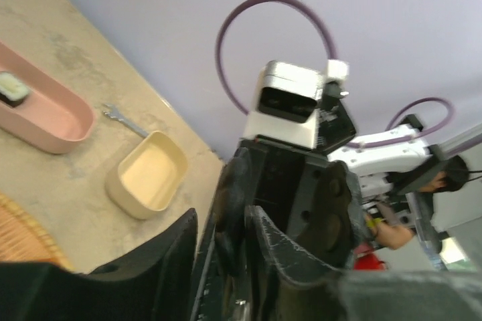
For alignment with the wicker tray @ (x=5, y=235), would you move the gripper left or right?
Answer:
Left.
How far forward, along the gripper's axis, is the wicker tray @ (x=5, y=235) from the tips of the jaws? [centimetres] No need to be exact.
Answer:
6 centimetres.
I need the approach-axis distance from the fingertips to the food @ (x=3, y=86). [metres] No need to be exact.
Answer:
0.24 metres.
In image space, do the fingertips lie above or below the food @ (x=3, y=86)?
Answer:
Below.
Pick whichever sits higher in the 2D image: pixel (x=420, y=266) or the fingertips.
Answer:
The fingertips.
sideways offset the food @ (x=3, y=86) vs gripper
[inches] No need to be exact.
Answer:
Left 12 inches.
